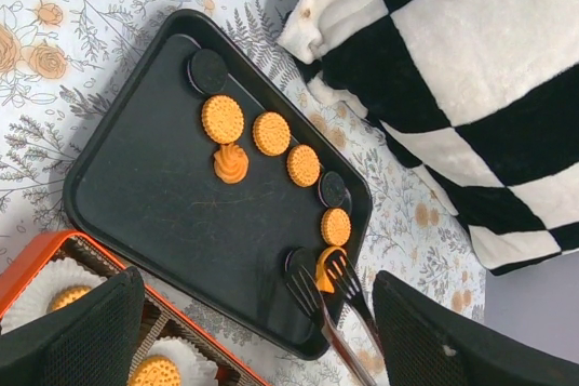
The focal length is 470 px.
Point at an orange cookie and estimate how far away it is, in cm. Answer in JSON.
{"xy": [220, 115], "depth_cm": 46.3}
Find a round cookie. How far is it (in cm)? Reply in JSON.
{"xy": [271, 128], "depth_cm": 50.8}
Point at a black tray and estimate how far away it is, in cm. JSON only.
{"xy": [211, 233], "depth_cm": 46.2}
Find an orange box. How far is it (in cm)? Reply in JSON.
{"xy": [67, 243], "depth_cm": 34.7}
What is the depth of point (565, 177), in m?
0.593
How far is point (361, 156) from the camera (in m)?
0.636
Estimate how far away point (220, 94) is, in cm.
47.7
